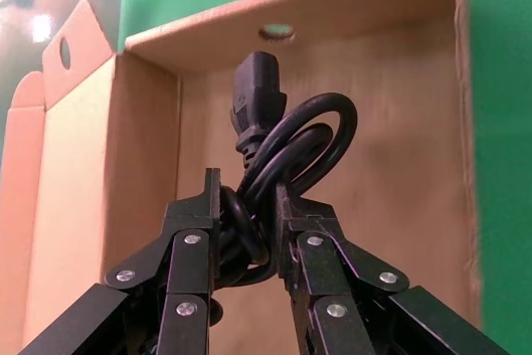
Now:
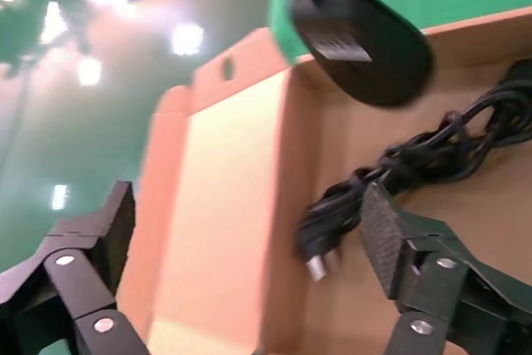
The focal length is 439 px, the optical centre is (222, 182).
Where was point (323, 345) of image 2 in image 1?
out of view
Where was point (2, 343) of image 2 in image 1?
on the gripper
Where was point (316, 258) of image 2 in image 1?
hidden
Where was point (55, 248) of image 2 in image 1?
on the gripper
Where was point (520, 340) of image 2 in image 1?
on the gripper
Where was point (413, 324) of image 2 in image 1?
on the gripper
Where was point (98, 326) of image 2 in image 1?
on the gripper
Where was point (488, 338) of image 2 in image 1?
on the gripper
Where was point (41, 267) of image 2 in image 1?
on the gripper
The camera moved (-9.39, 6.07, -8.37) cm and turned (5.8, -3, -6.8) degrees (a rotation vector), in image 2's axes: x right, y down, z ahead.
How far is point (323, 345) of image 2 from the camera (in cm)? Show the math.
In image 1: out of view, so can't triangulate
Estimated depth ≈ 31.8 cm
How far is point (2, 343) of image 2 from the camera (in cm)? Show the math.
In image 1: it moves with the camera, so can't triangulate
Estimated depth ≈ 9.8 cm
